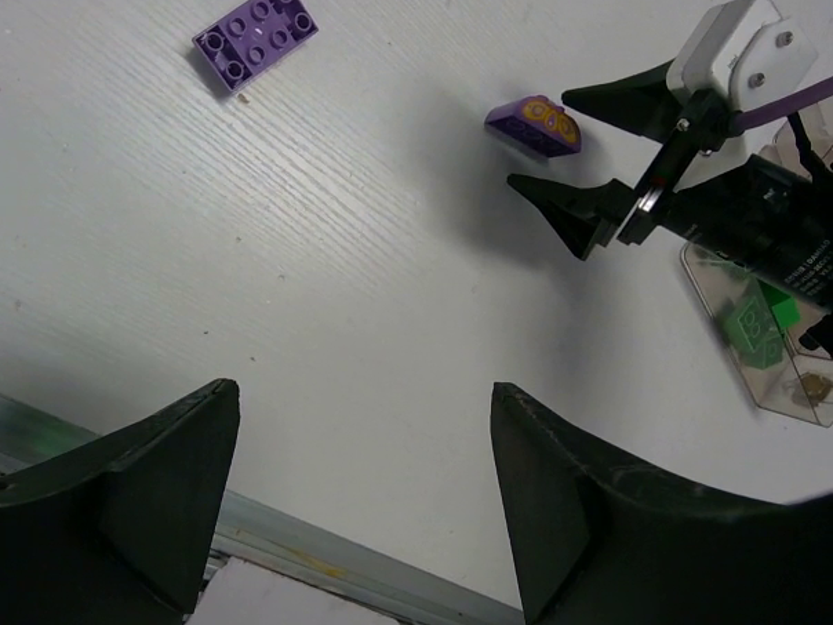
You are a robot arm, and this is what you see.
- Approach-axis distance from fingertips to the purple brick at (264, 29), please. Reply in plain English.
- The remaining forward travel before the fingers are even with the purple brick at (264, 29) is 22.7 cm.
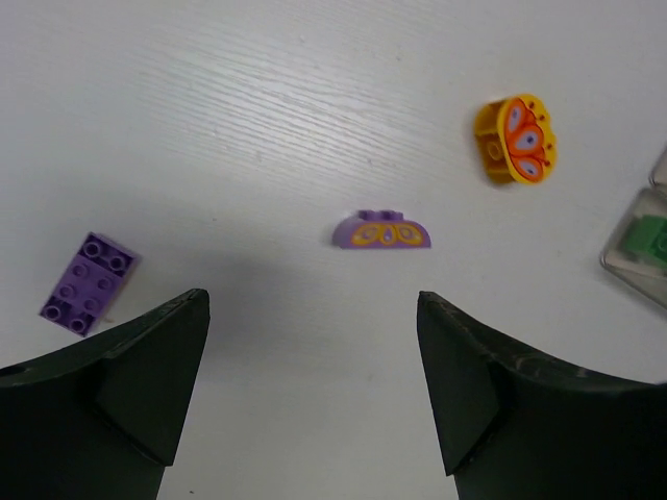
- Approach-axis distance from fingertips to the green lego, please. Reply in plain English.
- The remaining forward travel before the fingers are even with the green lego is 13.6 cm.
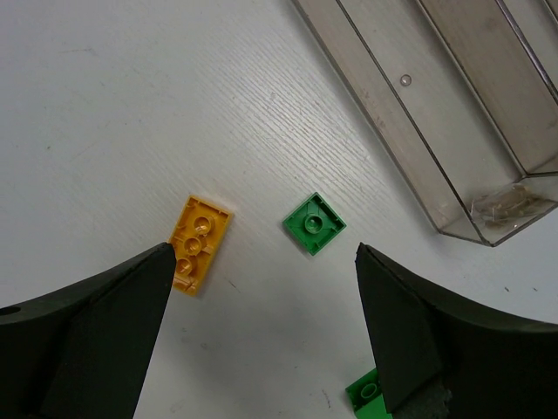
- Approach-axis distance from fingertips to the green lego at (312, 223), please. Reply in plain English.
- The remaining forward travel before the fingers are even with the green lego at (312, 223) is 6.7 cm.
